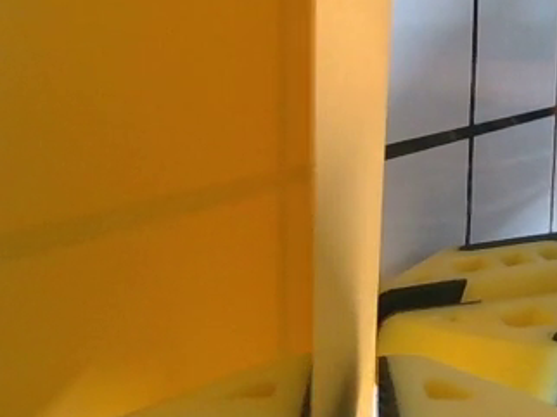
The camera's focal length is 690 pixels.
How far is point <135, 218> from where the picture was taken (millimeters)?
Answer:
110 mm
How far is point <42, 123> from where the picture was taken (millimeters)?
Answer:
95 mm
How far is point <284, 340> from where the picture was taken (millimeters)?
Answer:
148 mm
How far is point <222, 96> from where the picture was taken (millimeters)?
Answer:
122 mm
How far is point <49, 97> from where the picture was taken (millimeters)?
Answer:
95 mm
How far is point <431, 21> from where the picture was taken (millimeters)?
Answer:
183 mm
